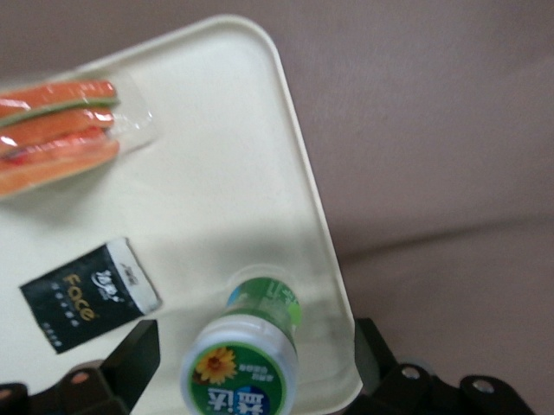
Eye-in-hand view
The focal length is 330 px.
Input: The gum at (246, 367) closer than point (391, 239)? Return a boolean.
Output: true
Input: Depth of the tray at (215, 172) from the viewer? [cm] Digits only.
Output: 22.3
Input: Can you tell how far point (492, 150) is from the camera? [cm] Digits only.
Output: 20.4
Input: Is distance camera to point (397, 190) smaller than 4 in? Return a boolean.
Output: false
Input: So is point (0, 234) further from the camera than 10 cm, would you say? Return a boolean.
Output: true
